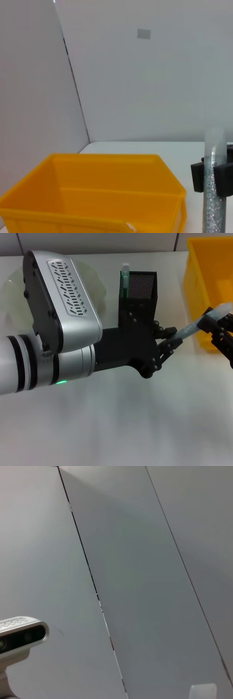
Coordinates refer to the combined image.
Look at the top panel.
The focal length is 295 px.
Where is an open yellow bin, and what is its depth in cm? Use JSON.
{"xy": [82, 194], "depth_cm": 47.5}
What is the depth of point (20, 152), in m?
0.566
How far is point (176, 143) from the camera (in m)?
0.709
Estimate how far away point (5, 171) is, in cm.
53.1
